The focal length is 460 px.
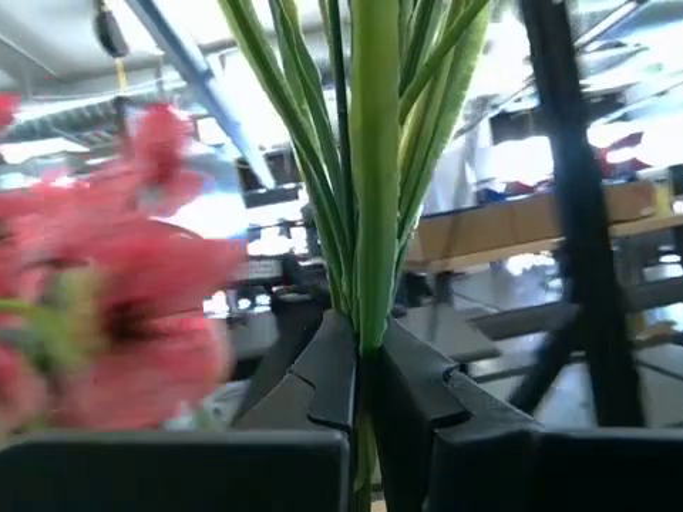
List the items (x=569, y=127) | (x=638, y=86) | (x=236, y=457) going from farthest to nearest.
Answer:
(x=638, y=86), (x=569, y=127), (x=236, y=457)

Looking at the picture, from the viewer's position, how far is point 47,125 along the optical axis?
3575mm

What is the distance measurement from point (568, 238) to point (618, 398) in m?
0.147

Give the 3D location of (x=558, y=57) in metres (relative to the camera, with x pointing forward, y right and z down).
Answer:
(0.398, 0.184, -0.168)

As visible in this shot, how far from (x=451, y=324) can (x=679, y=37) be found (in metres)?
4.646

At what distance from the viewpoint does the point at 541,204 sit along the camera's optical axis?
1953mm

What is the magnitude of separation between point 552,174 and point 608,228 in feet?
0.214

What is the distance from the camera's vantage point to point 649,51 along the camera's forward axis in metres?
4.338

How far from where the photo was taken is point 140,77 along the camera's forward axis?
11.613 ft

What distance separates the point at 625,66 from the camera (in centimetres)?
438.7

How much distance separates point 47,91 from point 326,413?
4402mm

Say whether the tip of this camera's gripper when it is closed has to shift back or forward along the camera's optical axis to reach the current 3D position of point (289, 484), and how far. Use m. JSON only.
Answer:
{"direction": "back", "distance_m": 0.074}

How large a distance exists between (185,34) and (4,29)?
5.082 ft

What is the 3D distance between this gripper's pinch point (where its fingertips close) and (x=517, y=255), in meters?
1.946

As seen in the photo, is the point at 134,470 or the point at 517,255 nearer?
the point at 134,470

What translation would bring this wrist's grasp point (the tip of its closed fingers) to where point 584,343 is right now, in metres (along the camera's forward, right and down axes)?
(0.297, 0.205, 0.056)

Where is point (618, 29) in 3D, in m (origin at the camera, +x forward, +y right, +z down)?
(4.277, 2.506, -2.060)

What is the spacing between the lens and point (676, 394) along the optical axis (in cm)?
248.5

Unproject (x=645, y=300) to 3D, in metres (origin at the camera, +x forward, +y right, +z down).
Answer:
(2.206, 1.422, 0.211)

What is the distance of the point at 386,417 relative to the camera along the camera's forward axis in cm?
8.7

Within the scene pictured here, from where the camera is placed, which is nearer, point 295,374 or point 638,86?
point 295,374

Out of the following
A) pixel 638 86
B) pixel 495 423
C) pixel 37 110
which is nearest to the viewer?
pixel 495 423

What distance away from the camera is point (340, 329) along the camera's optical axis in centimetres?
9.5

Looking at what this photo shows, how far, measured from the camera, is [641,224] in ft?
6.803

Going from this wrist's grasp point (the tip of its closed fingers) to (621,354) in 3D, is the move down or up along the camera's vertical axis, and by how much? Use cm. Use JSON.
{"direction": "down", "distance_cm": 6.5}

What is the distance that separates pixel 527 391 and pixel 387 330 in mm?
366

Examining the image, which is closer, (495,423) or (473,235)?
(495,423)
